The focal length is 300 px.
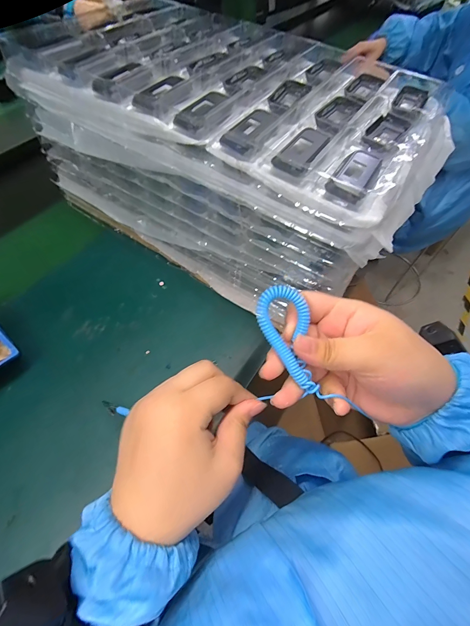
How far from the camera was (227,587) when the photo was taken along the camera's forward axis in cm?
18.5

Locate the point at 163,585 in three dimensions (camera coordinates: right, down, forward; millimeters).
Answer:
(-42, 158, 166)

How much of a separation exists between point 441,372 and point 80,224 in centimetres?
54.6

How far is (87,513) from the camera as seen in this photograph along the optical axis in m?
0.19

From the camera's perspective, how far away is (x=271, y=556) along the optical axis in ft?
0.64

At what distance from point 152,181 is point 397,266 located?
129.6 centimetres

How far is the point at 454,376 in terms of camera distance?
20.9 centimetres

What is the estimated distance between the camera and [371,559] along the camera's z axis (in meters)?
0.17

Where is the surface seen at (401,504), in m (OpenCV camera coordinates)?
(0.110, 0.128, 0.194)

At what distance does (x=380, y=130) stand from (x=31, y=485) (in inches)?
21.81

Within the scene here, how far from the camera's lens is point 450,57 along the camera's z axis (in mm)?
930

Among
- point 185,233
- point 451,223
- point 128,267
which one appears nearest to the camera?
point 185,233

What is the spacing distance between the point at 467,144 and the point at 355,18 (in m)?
1.30

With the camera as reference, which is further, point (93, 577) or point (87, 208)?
point (87, 208)

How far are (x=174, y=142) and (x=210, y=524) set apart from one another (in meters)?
0.43

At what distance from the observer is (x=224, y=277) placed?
0.45m

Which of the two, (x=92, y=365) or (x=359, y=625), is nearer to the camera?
(x=359, y=625)

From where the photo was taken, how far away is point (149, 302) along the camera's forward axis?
17.90 inches

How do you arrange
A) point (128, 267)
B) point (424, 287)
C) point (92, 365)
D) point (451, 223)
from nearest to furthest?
point (92, 365)
point (128, 267)
point (451, 223)
point (424, 287)

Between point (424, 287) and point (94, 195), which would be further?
point (424, 287)

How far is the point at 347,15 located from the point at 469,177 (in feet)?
4.25

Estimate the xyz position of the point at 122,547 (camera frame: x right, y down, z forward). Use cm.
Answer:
(-6.7, 13.9, 17.0)

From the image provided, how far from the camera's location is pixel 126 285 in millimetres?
469
